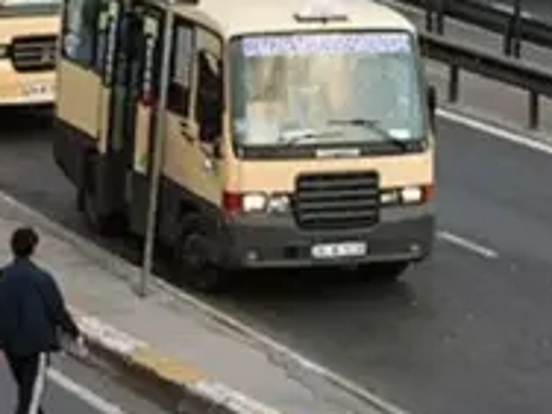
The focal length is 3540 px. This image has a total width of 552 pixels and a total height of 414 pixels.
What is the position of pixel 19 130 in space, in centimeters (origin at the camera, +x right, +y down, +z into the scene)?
(-243, -73, 3382)

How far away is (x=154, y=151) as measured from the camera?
26.4 meters

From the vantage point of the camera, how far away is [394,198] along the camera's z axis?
25.6 m

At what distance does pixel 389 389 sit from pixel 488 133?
1110 cm

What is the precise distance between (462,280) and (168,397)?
502 cm

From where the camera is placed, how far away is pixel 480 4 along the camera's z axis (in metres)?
38.3

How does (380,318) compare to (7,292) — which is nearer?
(7,292)

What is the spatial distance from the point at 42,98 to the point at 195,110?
7.32m

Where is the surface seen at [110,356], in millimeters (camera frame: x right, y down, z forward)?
(-1074, 972, 23124)

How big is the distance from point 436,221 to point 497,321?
3.10 metres

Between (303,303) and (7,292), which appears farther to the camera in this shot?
(303,303)

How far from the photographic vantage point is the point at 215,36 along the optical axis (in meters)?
25.5

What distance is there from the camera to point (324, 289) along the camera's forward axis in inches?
1035

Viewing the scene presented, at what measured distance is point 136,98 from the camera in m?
27.0

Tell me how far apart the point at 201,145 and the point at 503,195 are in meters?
5.37

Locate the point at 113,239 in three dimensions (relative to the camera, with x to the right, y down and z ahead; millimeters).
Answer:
(-1276, 253, 27935)

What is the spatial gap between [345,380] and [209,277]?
3.15 meters

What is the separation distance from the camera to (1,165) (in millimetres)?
31904

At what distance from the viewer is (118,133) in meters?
27.4

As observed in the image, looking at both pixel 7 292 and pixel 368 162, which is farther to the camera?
pixel 368 162

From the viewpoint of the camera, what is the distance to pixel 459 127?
112ft
